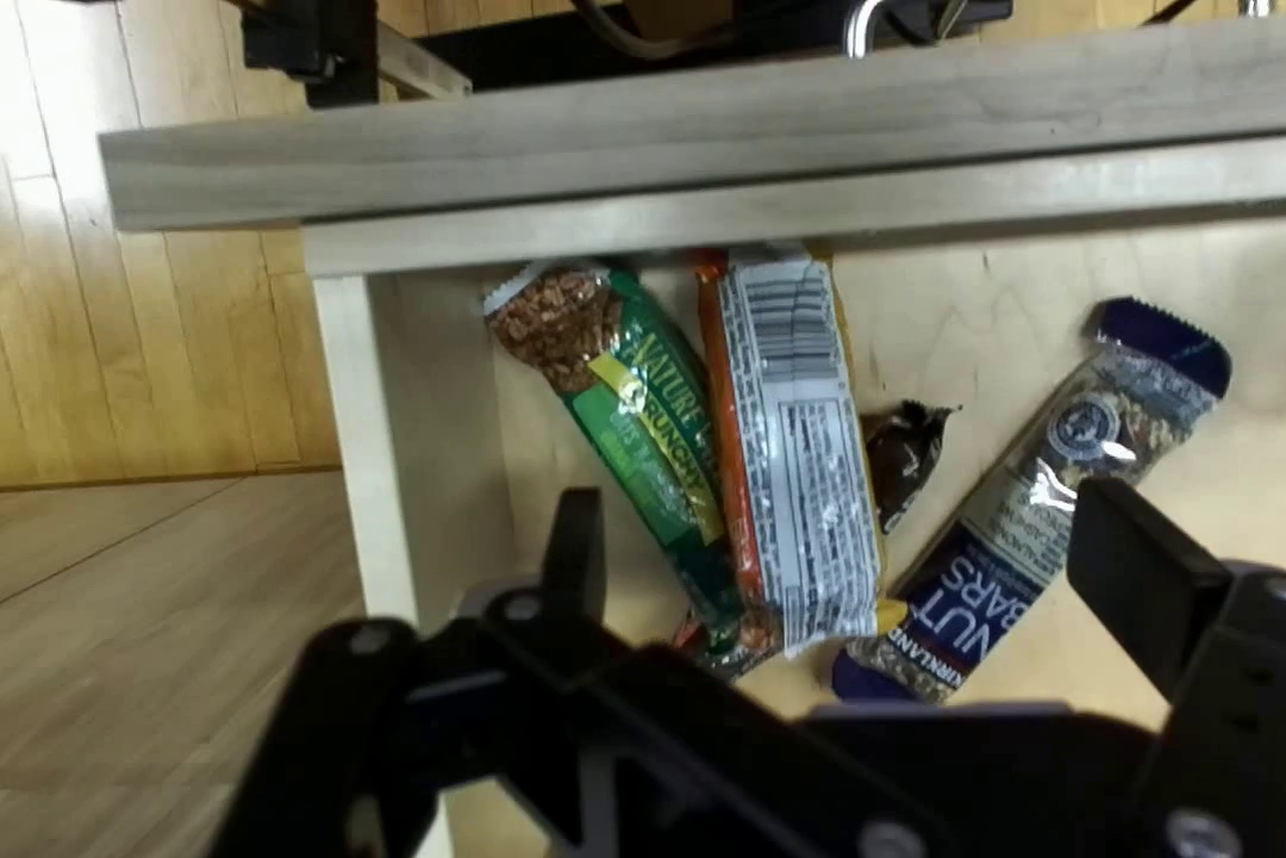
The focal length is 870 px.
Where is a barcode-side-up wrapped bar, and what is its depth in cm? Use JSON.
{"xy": [804, 453], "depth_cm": 23.8}
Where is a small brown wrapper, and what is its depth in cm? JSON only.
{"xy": [899, 459], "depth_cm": 27.3}
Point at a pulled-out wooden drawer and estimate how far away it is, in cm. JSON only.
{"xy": [370, 477], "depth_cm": 21.4}
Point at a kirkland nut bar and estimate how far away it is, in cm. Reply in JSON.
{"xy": [1006, 535], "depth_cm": 28.2}
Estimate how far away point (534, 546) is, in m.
0.309
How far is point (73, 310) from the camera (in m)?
1.028
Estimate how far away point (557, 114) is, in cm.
18.4
